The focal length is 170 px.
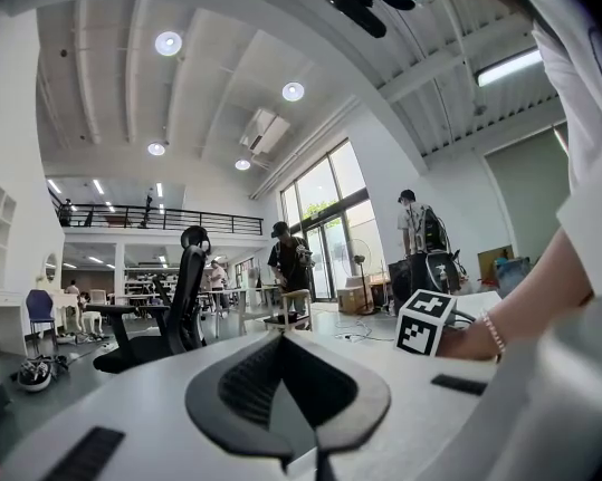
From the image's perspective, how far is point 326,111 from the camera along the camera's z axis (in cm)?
441.1

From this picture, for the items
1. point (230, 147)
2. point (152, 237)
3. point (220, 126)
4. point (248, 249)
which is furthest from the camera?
point (248, 249)

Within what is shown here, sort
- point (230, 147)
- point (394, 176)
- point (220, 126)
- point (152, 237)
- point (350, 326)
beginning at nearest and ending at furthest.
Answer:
point (350, 326) → point (394, 176) → point (152, 237) → point (220, 126) → point (230, 147)

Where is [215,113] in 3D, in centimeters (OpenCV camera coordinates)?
(-260.5, -414.2, 424.9)

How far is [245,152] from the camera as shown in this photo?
6.096 m

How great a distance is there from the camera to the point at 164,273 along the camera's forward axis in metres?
4.386

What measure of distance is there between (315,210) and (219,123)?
4.415 metres

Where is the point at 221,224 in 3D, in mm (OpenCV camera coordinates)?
(-3098, -647, 6141)

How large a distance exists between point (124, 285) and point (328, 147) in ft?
26.038

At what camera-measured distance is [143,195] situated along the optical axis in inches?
174.92

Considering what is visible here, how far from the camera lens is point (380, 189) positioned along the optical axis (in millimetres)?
3614

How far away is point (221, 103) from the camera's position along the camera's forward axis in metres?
3.889

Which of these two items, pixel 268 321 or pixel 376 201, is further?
pixel 376 201

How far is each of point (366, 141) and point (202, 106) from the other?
16.013ft

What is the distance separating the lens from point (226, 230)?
20.436 ft

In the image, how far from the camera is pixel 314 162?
5670mm

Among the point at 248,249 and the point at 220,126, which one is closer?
the point at 220,126

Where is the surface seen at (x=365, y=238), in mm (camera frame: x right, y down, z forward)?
(1666, -67, 4247)

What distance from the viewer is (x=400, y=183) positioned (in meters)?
3.286

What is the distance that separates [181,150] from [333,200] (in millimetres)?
5931

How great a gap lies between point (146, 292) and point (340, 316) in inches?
233.65

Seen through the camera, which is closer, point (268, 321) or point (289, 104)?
point (268, 321)

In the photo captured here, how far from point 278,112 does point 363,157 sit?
312.5cm
